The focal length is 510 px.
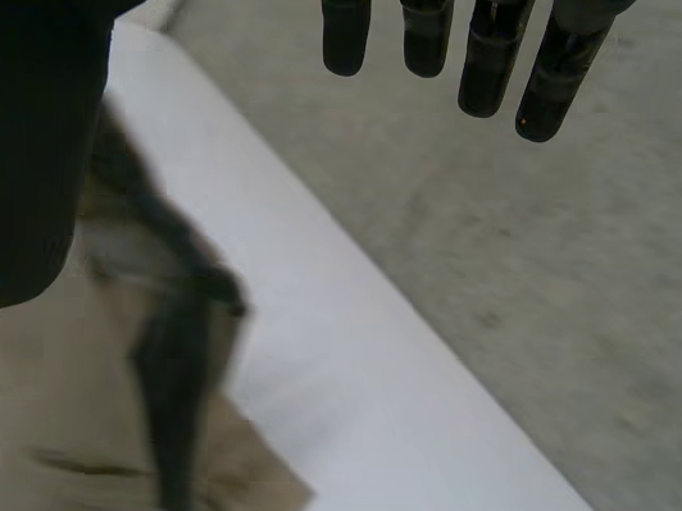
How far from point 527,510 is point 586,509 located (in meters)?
0.156

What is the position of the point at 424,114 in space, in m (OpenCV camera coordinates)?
(0.119, -0.201, 0.721)

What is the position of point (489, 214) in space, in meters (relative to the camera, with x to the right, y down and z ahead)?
(0.200, -0.056, 0.691)

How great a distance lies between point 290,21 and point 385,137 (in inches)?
10.29

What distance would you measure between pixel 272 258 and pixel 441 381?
0.261 m

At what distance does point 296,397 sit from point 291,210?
0.348m

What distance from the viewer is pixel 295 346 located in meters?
0.488

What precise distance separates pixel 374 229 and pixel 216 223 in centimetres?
27.9

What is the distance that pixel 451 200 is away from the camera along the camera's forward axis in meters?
0.713

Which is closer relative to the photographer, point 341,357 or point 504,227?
point 341,357

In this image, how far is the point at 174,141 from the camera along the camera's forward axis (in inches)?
25.62

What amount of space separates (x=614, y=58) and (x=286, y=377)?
53.4 centimetres

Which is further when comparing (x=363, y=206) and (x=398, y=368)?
(x=363, y=206)

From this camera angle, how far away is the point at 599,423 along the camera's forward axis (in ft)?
2.116

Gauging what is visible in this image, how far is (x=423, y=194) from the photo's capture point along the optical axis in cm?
73.1

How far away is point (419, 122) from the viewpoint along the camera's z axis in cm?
72.6

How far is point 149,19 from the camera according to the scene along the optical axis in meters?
0.898

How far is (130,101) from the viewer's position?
64.5 cm

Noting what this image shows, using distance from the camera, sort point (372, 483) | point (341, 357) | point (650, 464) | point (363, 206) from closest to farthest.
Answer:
point (372, 483) → point (341, 357) → point (650, 464) → point (363, 206)

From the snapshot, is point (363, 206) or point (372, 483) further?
point (363, 206)

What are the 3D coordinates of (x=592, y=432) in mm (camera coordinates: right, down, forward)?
(321, 226, 650)

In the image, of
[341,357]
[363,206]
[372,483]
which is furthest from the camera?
[363,206]

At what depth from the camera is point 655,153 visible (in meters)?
0.595
